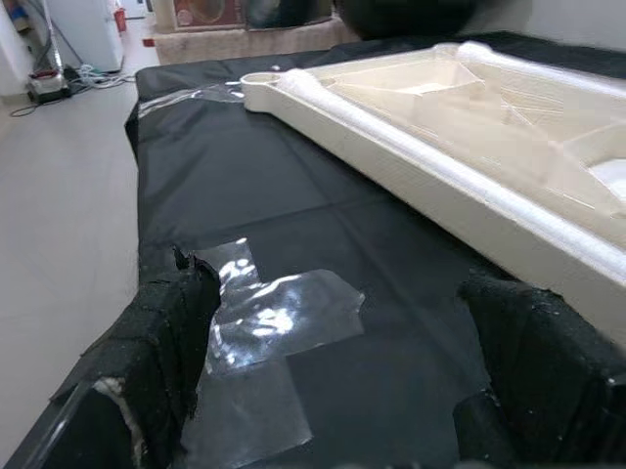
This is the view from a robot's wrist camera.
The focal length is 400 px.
The estimated depth of the point at (157, 241) from the camera is 0.293 meters.
When the point at (539, 74) and the point at (344, 355) are compared by distance to the camera, the closer is the point at (344, 355).
The point at (561, 405) lies at roughly 0.066 meters from the camera.
The point at (155, 225) and the point at (196, 199) sit about 0.043 meters from each other.
From where the picture was taken, the point at (196, 199) is about 0.340 meters away.
The point at (155, 225) sits 0.311 meters from the camera.
Measured from the camera, the point at (296, 254) is 0.277 meters away.
